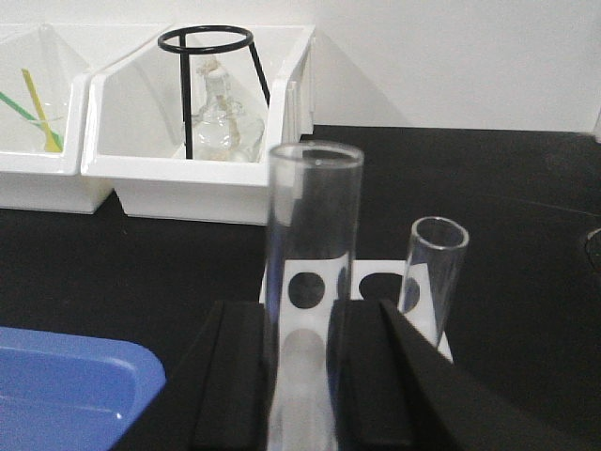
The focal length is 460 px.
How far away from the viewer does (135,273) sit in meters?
0.346

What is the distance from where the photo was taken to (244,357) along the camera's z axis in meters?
0.089

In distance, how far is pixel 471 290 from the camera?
0.326 metres

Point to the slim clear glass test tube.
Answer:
(315, 236)

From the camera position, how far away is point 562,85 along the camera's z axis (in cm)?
50.7

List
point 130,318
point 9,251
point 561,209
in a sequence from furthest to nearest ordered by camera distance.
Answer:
point 561,209
point 9,251
point 130,318

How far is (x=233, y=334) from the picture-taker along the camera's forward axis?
9.6cm

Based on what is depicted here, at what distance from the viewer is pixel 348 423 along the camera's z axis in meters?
0.078

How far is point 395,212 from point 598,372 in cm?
18.8

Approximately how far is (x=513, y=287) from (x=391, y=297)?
0.285ft

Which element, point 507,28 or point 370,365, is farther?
point 507,28

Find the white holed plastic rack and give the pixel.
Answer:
[376, 283]

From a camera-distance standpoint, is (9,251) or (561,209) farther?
(561,209)

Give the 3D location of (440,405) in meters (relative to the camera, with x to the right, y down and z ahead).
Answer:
(0.021, 0.029, 0.069)

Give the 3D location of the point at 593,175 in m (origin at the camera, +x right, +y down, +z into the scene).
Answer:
(0.284, -0.036, 0.452)

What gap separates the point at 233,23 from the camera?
1.698 feet

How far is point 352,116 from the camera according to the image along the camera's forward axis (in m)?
0.559

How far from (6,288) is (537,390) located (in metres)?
0.353

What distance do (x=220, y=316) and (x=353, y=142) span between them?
44.5 centimetres
